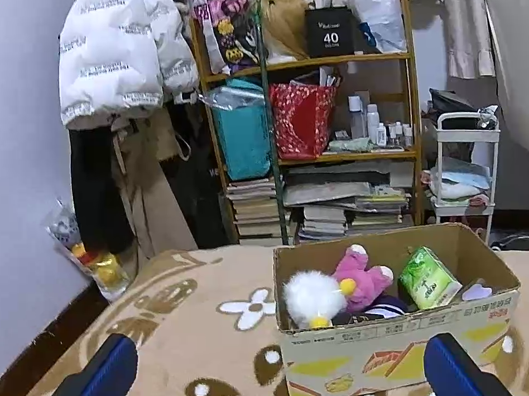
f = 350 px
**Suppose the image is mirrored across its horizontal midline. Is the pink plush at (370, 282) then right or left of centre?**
right

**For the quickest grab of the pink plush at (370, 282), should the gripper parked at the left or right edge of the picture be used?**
right

